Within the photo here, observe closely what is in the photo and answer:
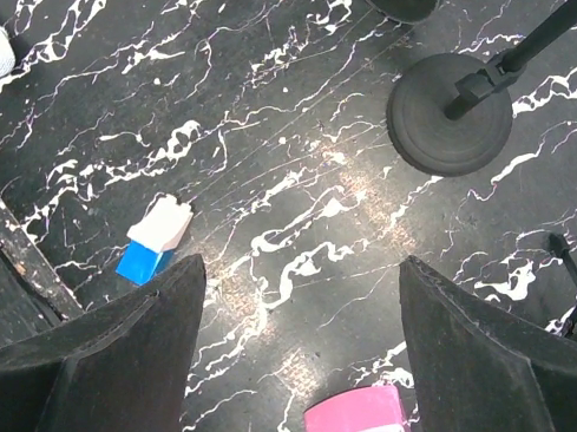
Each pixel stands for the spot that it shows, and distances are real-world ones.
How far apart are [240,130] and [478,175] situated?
23.1cm

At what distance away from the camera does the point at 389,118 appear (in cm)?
42.3

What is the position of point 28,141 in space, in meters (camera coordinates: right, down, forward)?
(-0.258, -0.075, 0.464)

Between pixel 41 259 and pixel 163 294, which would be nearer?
pixel 163 294

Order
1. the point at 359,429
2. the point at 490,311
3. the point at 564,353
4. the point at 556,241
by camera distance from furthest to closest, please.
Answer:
the point at 556,241
the point at 359,429
the point at 490,311
the point at 564,353

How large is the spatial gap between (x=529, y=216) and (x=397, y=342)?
17.2cm

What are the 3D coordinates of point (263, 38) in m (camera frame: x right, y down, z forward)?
(-0.024, -0.172, 0.445)

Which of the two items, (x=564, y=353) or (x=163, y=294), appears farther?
(x=163, y=294)

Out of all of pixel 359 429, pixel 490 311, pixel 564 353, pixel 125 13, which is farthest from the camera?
pixel 125 13

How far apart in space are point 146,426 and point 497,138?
40.4 cm

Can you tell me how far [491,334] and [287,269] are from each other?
365 millimetres

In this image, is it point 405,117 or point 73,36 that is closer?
point 405,117

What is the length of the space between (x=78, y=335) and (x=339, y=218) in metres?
0.367

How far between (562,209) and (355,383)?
25.5cm

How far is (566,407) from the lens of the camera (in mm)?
54

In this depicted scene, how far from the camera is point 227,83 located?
0.448m

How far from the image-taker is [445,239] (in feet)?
1.420

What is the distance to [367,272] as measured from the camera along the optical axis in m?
0.439

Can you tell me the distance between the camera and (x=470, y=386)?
0.279ft

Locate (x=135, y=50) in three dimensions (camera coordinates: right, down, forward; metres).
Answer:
(-0.151, -0.163, 0.455)

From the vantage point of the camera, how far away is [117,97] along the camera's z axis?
0.457 meters

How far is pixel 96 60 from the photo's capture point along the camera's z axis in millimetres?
458

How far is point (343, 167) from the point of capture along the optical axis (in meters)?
0.440
